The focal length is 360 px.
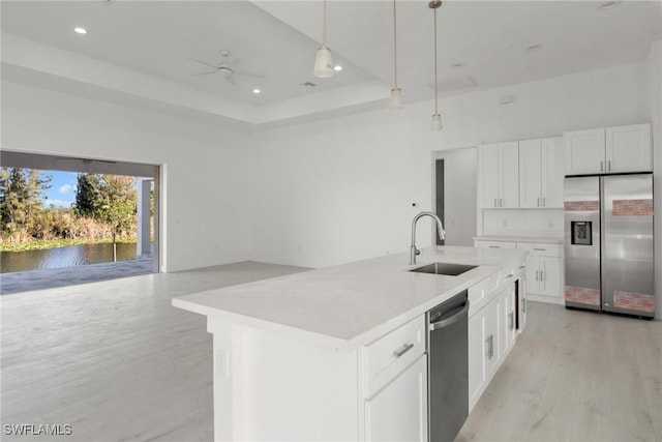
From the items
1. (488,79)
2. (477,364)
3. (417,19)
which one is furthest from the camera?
(488,79)

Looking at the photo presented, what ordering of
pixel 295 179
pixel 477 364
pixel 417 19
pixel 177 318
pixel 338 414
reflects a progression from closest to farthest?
1. pixel 338 414
2. pixel 477 364
3. pixel 417 19
4. pixel 177 318
5. pixel 295 179

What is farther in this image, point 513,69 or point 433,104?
point 433,104

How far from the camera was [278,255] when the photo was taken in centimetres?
870

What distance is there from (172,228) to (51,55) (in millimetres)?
3543

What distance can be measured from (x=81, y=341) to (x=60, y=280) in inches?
157

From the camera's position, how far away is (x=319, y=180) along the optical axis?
797 cm

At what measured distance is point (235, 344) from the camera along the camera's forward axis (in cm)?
150

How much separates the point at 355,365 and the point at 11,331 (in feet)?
14.7

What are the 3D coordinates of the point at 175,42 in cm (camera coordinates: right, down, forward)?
(-214, -244, 498)

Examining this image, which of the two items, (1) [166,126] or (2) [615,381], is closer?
(2) [615,381]

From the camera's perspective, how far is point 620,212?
4.32 metres

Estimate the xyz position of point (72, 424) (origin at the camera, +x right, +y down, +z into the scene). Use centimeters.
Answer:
(-156, 123, 219)

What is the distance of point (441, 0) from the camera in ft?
10.7

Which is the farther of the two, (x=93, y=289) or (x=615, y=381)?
(x=93, y=289)

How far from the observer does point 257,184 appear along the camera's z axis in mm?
9039

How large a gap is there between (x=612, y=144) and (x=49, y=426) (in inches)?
238

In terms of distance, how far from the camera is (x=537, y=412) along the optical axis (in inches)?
90.9

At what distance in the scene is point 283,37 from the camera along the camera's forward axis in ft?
15.9

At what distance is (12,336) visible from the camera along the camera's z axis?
3.72 meters

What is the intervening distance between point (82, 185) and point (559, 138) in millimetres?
8205

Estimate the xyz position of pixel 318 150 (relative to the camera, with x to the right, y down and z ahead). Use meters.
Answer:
(-0.28, -1.54, 7.95)

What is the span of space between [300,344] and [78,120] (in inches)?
263
